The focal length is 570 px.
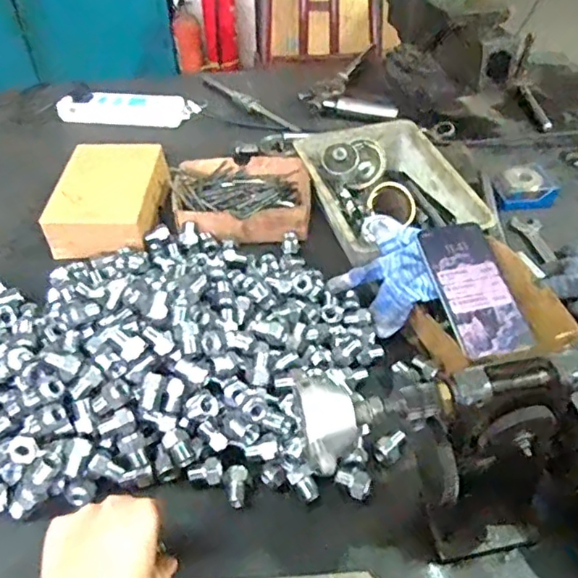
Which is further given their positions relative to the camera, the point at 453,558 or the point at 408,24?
the point at 408,24

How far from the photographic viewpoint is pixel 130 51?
2370 mm

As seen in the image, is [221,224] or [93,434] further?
[221,224]

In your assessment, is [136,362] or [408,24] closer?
[136,362]

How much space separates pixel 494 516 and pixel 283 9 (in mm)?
1852

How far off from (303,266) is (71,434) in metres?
0.32

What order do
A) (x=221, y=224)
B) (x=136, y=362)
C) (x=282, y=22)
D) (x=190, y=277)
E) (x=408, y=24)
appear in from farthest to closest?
(x=282, y=22) → (x=408, y=24) → (x=221, y=224) → (x=190, y=277) → (x=136, y=362)

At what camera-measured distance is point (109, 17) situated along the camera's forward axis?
2296 mm

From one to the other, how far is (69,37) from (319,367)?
2257 millimetres

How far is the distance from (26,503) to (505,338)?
453 mm

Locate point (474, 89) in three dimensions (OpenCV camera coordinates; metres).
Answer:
(0.314, -0.339, 0.976)

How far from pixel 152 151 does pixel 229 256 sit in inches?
8.23

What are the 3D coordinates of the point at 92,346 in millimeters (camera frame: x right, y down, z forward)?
(-173, 51, 504)

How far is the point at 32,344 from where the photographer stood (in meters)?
0.54

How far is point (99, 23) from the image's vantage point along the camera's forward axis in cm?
230.4

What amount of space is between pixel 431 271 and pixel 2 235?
21.76 inches

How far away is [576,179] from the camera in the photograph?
2.724 feet

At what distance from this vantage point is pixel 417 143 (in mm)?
780

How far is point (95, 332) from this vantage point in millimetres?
517

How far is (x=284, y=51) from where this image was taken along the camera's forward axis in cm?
205.7

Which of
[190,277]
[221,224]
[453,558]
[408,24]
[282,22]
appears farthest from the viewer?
[282,22]

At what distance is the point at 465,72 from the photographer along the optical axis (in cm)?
97.3

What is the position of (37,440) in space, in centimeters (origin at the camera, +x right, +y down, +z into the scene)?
(-20.9, 12.6, 47.8)
